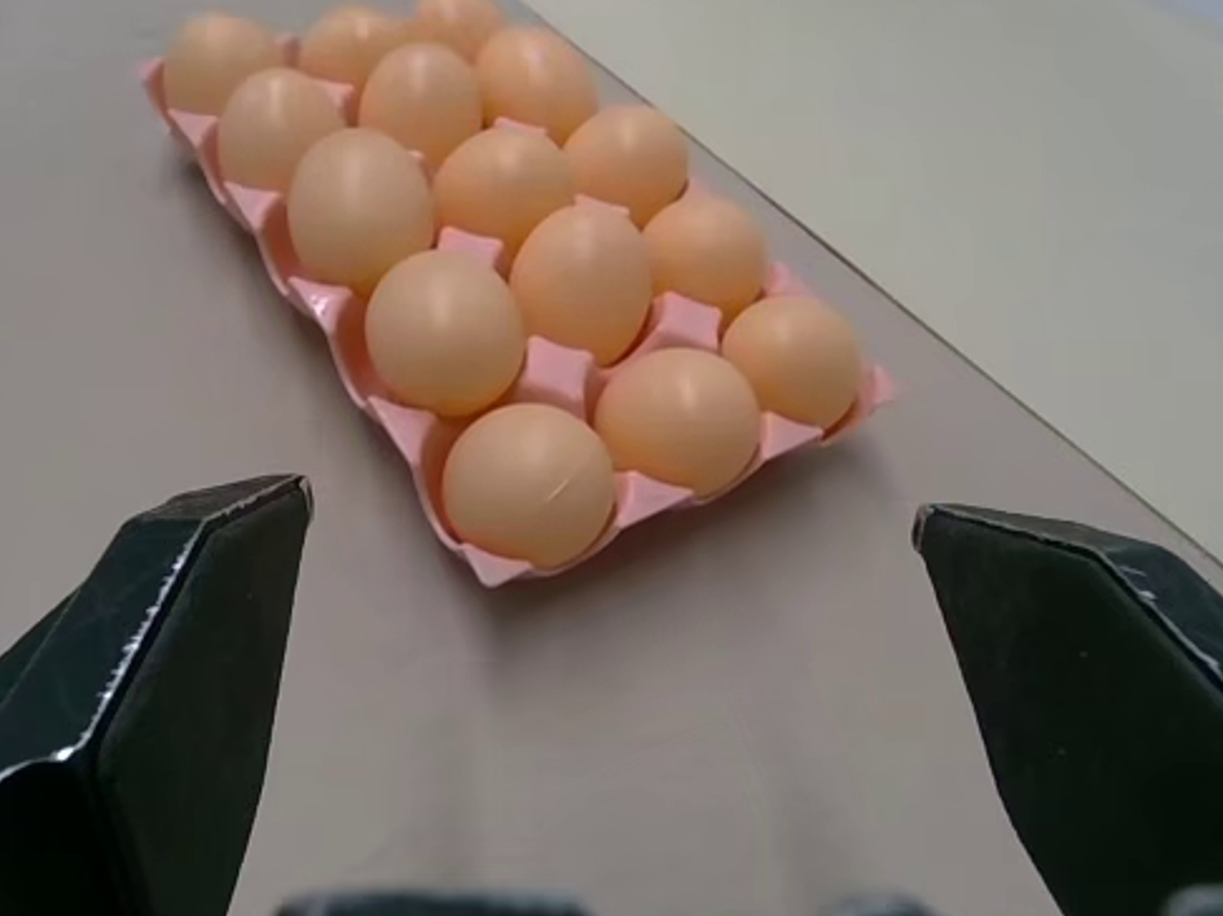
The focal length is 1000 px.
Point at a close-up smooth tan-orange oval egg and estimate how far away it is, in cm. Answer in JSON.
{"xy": [220, 51], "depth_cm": 32.6}
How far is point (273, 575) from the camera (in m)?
0.091
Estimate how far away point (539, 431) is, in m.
0.225
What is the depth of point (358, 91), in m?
0.331
